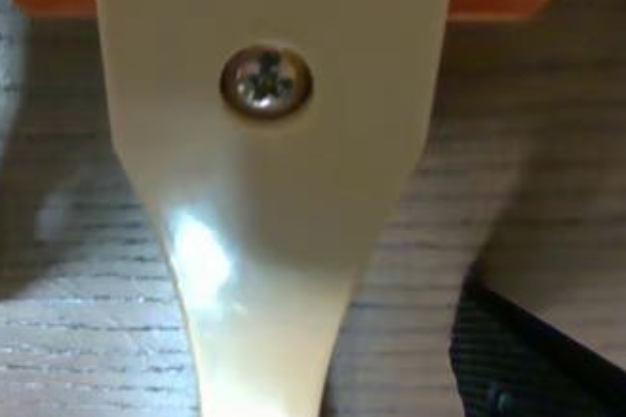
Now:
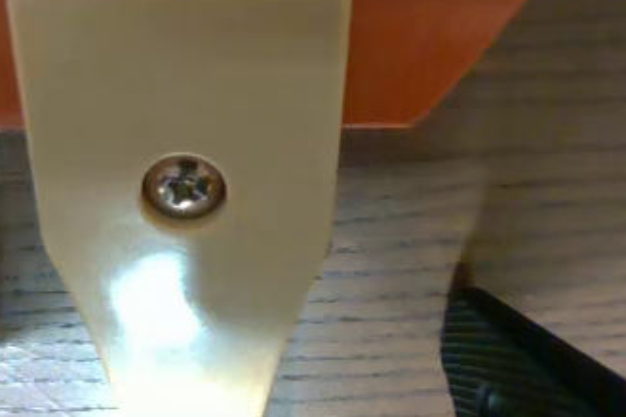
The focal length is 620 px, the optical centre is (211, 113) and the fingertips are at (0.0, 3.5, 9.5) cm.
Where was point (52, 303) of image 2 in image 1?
[111, 218]
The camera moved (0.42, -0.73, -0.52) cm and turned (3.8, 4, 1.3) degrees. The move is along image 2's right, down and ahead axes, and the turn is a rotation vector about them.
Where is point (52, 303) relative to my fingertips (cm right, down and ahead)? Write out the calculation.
Match in image 1: (111, 218)
Lens distortion: small
Corrected for the turn = (111, 218) rotated by (-3.8, -4, -1.3) degrees = (67, 265)
Disparity in y = 265 - 303 = -38 px
Pixels from centre = 265 - 113 = 152 px
Depth = (focal length × move down - pixels from centre × move ahead) / disparity = (620 × (-0.73) - 152 × (-0.52)) / (-38) = (-452.6 - (-79.04)) / (-38) = -373.56 / (-38) = 9.8 cm
Right of the camera = (x - centre x) × depth / focal length = (52 - 211) × 9.8 / 620 = -2.5 cm
Down from the camera = (y - centre y) × depth / focal length = (303 - 113) × 9.8 / 620 = 3.0 cm
From the fingertips = (right, down, depth) - fingertips = (-2.5, 3.0, 9.8) - (0.0, 3.5, 9.5) = (-2.5, -0.5, 0.3) cm
Is that point where the fingertips would close? maybe
